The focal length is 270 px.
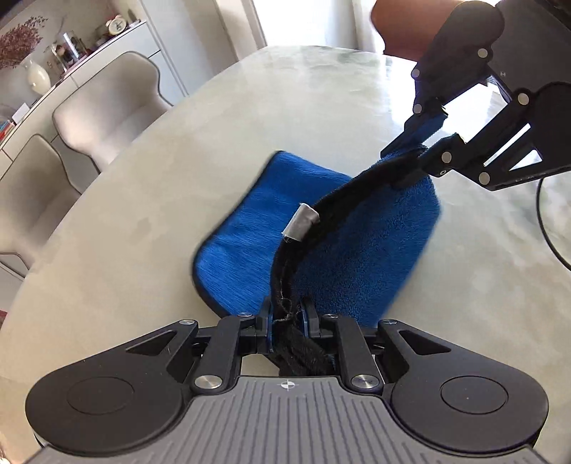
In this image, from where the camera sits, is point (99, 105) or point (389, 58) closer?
point (389, 58)

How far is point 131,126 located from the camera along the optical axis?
2.856ft

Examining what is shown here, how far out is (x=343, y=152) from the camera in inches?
12.89

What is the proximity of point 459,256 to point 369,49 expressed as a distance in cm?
228.9

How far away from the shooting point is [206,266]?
252 millimetres

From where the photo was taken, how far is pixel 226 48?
1.17m

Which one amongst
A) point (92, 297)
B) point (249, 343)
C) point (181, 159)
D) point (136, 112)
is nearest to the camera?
point (249, 343)

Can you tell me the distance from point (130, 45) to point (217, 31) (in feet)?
1.60

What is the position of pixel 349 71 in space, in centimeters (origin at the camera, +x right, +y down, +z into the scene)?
(12.5, -33.3, 44.2)

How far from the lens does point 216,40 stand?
1.09 m

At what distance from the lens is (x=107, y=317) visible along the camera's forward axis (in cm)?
27.7

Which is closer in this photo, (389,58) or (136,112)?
(389,58)

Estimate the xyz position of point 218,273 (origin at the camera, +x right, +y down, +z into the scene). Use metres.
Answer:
(-0.064, 0.031, 0.246)

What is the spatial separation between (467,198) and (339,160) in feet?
0.54

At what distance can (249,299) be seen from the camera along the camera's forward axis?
22.9cm

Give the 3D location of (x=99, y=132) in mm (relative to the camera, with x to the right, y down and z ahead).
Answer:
(-712, -413, 777)

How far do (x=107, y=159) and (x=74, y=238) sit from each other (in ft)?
2.09

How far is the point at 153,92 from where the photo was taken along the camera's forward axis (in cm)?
85.1

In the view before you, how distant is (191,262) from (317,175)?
0.553ft

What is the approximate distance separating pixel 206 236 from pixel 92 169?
97.4 centimetres

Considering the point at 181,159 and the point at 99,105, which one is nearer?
the point at 181,159

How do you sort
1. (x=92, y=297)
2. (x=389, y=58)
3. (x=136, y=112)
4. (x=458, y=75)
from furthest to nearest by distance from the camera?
(x=136, y=112)
(x=389, y=58)
(x=92, y=297)
(x=458, y=75)

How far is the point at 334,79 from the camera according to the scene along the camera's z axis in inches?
17.02
